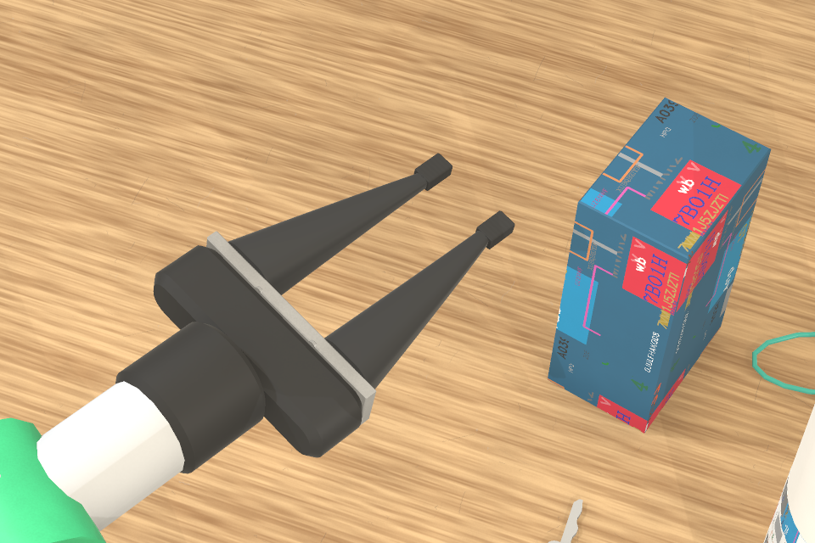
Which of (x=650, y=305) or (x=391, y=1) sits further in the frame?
(x=391, y=1)

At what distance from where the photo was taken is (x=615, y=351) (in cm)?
102.1

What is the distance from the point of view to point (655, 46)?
1.249 m

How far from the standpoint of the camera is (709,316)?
105.7 cm

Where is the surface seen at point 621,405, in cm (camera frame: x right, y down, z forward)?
(11.8, 7.4, 105.1)

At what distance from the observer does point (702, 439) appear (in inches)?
41.57

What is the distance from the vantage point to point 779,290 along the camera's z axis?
44.28 inches

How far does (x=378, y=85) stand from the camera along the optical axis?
121.6 cm

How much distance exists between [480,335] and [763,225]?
196 mm

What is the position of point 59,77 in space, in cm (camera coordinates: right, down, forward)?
(-22.1, -12.3, 120.8)

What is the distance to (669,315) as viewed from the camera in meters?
0.974

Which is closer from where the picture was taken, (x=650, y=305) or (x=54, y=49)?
(x=650, y=305)

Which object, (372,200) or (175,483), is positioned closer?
(372,200)

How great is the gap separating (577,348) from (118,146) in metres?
0.326

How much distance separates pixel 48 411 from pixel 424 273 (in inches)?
12.22

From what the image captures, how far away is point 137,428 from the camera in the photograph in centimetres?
75.2

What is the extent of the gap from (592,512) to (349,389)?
0.279 metres
